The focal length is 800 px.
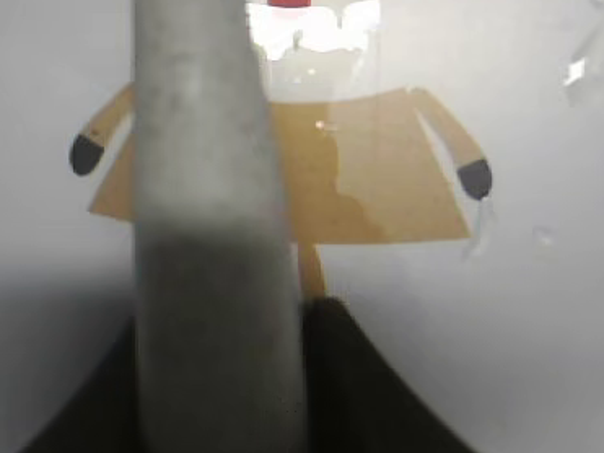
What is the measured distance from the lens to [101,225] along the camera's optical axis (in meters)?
0.13

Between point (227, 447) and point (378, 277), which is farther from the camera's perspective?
point (378, 277)

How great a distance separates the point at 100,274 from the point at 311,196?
0.04m

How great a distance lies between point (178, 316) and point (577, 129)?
0.243ft

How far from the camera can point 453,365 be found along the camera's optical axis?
0.434ft

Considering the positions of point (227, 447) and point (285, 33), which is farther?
point (285, 33)

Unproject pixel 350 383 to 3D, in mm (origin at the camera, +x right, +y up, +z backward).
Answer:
(6, -18, -95)

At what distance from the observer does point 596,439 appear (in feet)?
0.43

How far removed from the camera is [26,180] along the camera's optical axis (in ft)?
0.43

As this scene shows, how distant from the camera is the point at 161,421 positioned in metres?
0.09

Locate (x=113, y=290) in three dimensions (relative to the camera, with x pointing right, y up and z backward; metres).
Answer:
(-0.032, -0.011, -0.133)

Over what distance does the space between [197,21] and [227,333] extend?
0.135 ft

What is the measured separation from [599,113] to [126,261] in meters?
0.08

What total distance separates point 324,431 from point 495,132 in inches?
2.22

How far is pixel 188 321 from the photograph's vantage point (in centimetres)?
8.6

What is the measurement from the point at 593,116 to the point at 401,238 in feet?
0.11

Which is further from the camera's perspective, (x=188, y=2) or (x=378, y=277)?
(x=378, y=277)

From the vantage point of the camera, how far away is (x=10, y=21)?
12.9cm

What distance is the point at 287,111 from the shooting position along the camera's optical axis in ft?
0.42

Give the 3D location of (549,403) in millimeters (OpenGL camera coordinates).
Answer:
(39, -28, -132)

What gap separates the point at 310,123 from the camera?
0.13 meters
